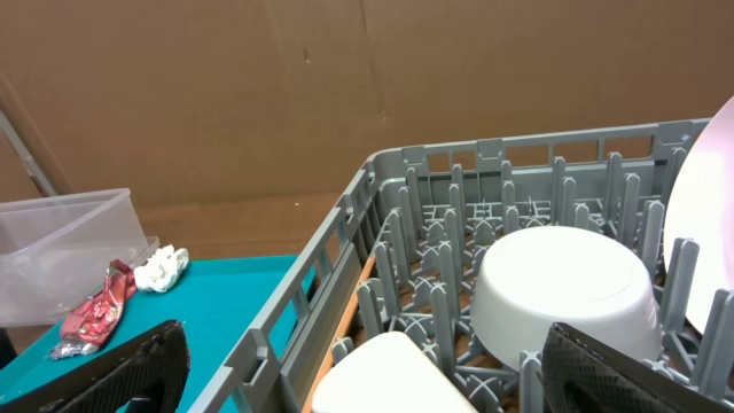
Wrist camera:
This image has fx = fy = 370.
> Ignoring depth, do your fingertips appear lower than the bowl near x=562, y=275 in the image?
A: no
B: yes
B: yes
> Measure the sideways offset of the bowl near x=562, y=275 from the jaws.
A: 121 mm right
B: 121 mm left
A: 121 mm right
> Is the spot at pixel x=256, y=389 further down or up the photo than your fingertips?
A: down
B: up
A: down
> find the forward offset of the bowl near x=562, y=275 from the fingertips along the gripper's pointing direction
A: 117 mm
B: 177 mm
A: 117 mm
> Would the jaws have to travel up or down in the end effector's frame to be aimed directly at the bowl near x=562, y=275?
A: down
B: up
A: down
